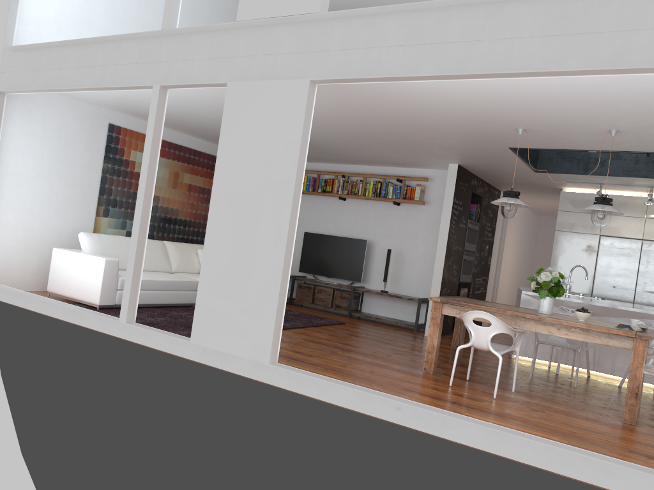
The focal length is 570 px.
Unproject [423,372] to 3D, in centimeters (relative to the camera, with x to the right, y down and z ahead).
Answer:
(94, 123, 549)

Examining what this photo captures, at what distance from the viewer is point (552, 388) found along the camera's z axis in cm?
558

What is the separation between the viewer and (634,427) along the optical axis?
4475 millimetres

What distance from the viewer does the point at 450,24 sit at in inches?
145

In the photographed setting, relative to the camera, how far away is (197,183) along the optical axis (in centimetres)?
928

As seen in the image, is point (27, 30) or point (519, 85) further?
point (27, 30)

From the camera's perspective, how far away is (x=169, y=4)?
4.93 metres

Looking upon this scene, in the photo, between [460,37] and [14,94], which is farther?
[14,94]

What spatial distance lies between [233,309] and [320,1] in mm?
2369

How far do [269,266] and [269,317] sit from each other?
0.37 meters

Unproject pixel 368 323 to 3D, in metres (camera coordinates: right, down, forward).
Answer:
(0.63, 1.20, 8.68)

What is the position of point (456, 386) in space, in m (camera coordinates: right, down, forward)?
(1.16, 1.27, 5.07)

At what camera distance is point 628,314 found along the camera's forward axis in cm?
655

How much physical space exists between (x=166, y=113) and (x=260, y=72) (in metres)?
3.35

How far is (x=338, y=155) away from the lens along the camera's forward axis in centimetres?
881

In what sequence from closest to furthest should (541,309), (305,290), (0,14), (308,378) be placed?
(308,378) → (541,309) → (0,14) → (305,290)

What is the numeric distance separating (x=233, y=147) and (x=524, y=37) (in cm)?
223

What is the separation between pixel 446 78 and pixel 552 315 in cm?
276

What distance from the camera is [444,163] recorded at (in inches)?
321

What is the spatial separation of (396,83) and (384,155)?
11.6ft

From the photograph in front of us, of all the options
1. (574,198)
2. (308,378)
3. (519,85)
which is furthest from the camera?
(574,198)

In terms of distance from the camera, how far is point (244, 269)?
4290mm

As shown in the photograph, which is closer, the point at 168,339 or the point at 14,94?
the point at 168,339
